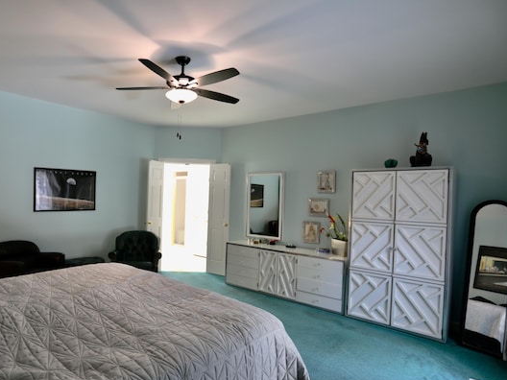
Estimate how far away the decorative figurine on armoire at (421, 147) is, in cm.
347.3
